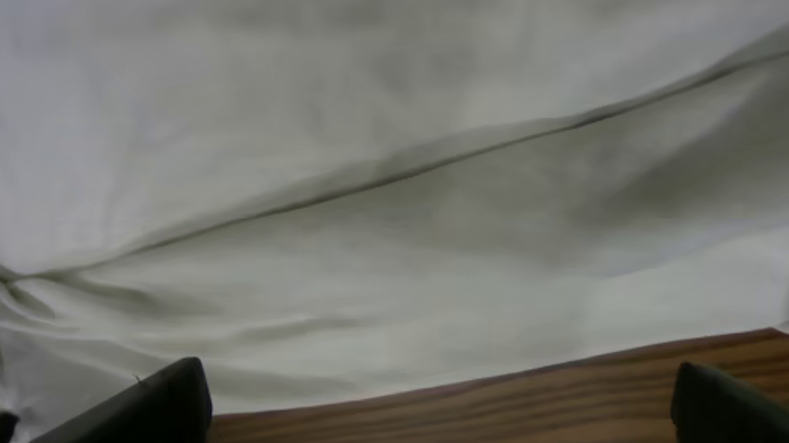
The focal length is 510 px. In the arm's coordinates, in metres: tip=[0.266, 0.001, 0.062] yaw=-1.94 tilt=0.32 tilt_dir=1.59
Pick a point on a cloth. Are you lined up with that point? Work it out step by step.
Cloth: pixel (378, 154)
Spot straight below the gripper: (526, 187)
Error right in the image: about -0.050 m
Error up in the image: about 0.003 m
Image right, in the arm's axes = (cos(yaw), sin(yaw)) = (cos(-1.94), sin(-1.94)) = (-0.361, -0.933)
Image up, in the arm's axes = (-sin(yaw), cos(yaw)) = (0.933, -0.361)
Move = error right * image right + error up * image up = -0.050 * (-0.361, -0.933) + 0.003 * (0.933, -0.361) = (0.021, 0.046) m
New position = tip + move = (0.266, 0.001) + (0.021, 0.046) = (0.287, 0.047) m
Length of the move = sqrt(0.021^2 + 0.046^2) = 0.051 m
Lined up (within 0.02 m)? 0.051 >= 0.02, so no
